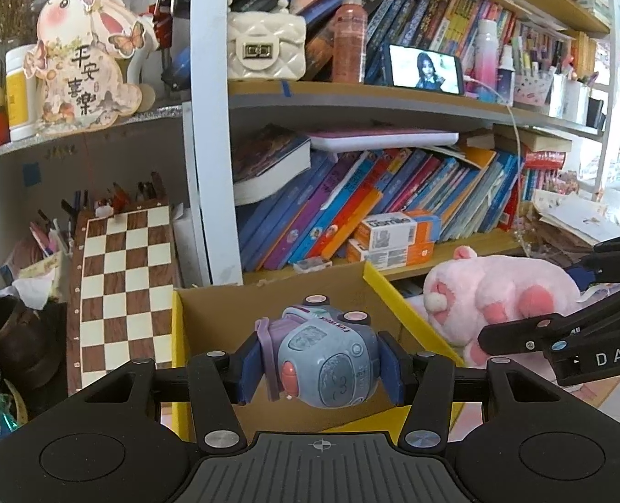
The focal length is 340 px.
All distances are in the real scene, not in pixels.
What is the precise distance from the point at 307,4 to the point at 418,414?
0.47m

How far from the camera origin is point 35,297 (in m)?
0.39

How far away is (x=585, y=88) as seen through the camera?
51.0 cm

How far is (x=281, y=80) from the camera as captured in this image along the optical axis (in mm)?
374

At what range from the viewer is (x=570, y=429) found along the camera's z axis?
0.05 metres

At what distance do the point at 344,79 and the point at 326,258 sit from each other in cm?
28.3

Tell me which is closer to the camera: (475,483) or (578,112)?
(475,483)

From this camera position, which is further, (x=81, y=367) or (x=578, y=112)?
(x=578, y=112)

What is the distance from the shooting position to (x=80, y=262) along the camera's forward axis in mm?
379

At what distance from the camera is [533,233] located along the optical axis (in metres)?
0.69

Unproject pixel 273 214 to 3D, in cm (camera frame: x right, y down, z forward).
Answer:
(-5.6, -5.6, 52.2)

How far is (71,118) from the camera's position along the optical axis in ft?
0.94

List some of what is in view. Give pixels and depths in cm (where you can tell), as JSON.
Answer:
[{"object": "cream quilted handbag", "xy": [265, 47], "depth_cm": 34.4}, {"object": "cardboard box", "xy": [277, 302]}, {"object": "chessboard", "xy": [124, 292], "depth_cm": 36.9}]

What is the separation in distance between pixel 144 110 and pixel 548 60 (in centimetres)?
68.8

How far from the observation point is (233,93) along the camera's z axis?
358 mm

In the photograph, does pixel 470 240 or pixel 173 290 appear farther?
pixel 470 240

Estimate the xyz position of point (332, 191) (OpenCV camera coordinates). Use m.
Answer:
(0.034, -0.094, 0.530)

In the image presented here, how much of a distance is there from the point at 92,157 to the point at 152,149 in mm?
130
